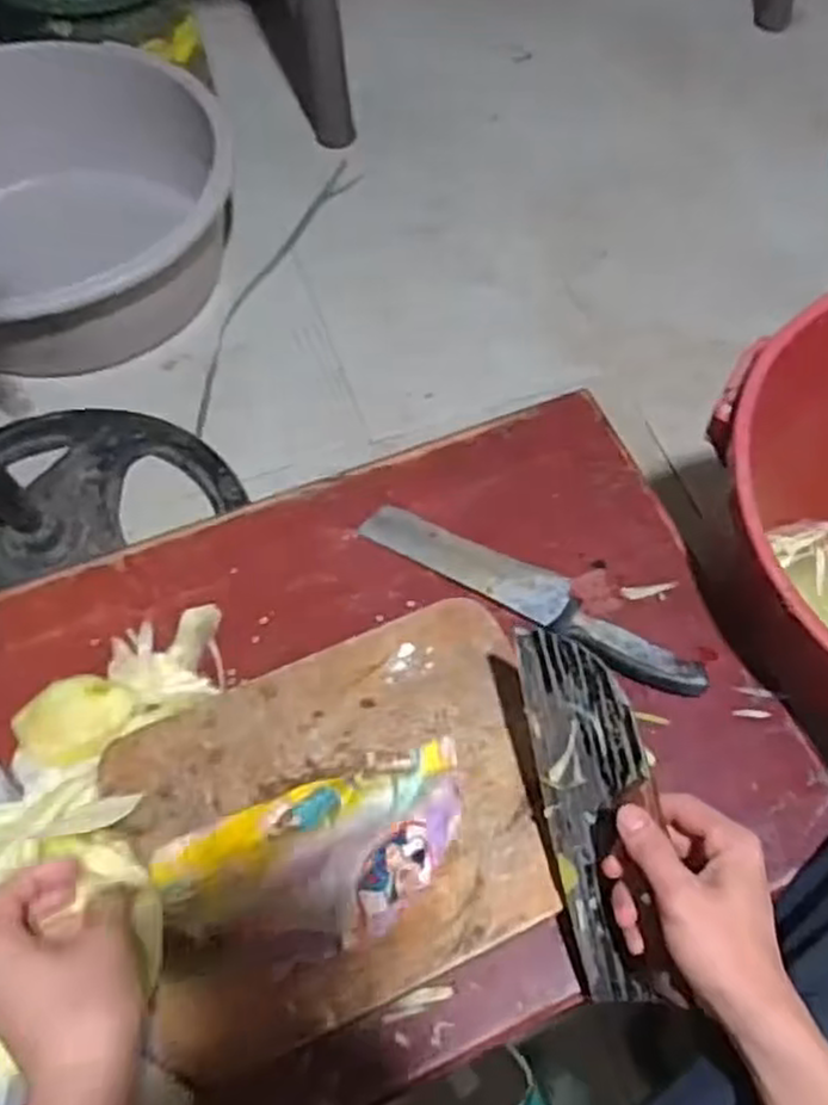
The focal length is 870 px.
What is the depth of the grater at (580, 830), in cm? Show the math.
Opposite edges: (568, 638), (635, 1002)
Actual span parallel to the image plane ≈ 22.2 cm
Apparent span = √((635 - 568)² + (1002 - 638)²) = 370 px
Distance from the camera = focal length · actual span / apparent span = 870 · 22.2 / 370 = 52.2 cm
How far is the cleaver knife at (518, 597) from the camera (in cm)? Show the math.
Opposite edges: (375, 511), (707, 687)
Actual span parallel to the image plane ≈ 29.8 cm
Apparent span = √((707 - 375)² + (687 - 511)²) = 376 px
Distance from the camera = focal length · actual span / apparent span = 870 · 29.8 / 376 = 69.0 cm
